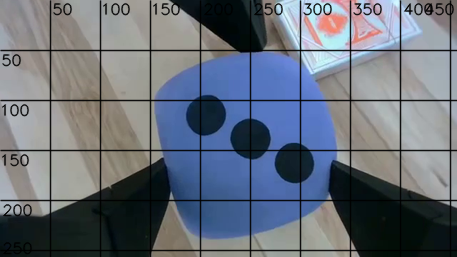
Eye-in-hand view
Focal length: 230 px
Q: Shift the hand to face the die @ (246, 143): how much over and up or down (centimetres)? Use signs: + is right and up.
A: (-0.3, 1.6)
